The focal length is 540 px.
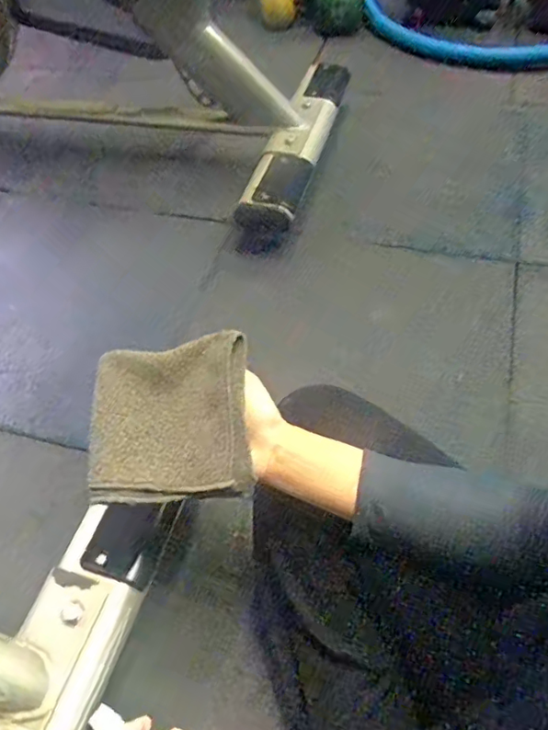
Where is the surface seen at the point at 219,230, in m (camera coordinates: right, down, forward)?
(-0.103, -0.253, 1.011)

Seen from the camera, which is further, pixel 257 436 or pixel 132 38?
pixel 132 38

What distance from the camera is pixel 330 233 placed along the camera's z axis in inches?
33.58

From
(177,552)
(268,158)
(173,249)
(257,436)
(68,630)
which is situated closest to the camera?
(257,436)

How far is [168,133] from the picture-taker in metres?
0.99

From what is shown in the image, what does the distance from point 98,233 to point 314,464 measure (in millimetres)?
851

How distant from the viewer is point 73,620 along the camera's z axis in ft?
1.70

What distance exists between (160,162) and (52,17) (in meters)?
0.31

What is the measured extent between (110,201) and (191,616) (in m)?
0.81

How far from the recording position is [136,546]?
597 mm

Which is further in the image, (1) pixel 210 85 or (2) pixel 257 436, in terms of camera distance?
(1) pixel 210 85

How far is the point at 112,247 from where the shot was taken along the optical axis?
111.8cm

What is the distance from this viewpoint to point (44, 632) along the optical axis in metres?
0.51

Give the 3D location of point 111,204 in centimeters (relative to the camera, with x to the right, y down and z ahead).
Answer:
(-32.6, -32.3, 108.2)

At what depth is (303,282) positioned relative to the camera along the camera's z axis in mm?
975

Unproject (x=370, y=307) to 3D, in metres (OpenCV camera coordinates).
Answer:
(0.177, -0.106, 0.989)

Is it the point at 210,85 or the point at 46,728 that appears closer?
the point at 46,728

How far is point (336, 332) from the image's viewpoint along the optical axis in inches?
41.63

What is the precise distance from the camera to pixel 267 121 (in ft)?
3.18

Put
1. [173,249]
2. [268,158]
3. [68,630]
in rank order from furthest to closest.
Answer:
[173,249] → [268,158] → [68,630]

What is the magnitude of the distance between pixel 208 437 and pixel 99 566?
227mm

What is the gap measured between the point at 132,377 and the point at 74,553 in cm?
22.9

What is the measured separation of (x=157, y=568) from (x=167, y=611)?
4.7cm
